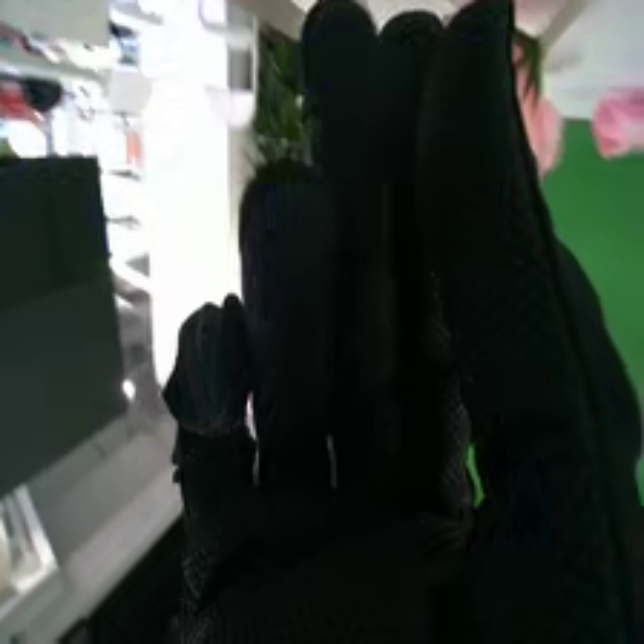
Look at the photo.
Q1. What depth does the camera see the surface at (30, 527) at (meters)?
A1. 2.096 m

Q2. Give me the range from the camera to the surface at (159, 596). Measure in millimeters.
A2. 2280 mm

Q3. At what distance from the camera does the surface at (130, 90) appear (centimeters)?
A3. 227.5 cm

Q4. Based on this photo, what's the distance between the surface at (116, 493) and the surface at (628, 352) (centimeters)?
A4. 314.5 cm

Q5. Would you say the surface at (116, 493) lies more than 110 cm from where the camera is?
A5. Yes

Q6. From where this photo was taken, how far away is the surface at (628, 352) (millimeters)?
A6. 1018 mm

